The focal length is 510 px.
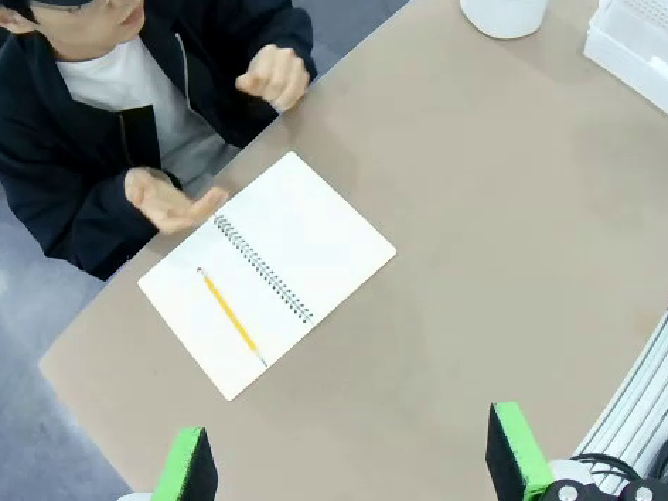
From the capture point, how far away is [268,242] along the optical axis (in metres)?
0.658

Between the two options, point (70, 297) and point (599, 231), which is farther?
point (70, 297)

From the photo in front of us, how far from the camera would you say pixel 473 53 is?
2.438 ft

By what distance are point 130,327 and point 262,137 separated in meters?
0.322

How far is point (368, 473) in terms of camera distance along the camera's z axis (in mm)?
552

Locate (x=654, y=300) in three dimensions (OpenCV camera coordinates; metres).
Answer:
(0.429, 0.062, 0.590)

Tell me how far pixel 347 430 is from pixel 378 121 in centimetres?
42.0

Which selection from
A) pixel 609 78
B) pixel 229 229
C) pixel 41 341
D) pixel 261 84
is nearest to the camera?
pixel 261 84

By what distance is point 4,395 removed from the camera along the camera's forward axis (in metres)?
1.478

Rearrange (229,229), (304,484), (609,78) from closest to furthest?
(304,484)
(229,229)
(609,78)

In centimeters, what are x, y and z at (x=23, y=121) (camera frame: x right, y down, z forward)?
(-39.9, -17.3, 56.6)

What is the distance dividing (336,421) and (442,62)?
53.8 cm

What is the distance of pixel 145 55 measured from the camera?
0.643 meters

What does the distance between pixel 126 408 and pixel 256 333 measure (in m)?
0.198

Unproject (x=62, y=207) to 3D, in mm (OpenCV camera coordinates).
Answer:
(-382, -65, 655)

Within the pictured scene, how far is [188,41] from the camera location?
0.663m

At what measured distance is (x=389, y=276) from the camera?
631mm

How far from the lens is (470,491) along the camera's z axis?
0.534m

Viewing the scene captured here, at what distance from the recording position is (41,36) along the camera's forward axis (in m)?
0.526

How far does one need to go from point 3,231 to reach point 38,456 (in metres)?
0.878

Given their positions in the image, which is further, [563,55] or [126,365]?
[563,55]

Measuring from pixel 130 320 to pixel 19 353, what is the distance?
123.9 centimetres

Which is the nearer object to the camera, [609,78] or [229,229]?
[229,229]
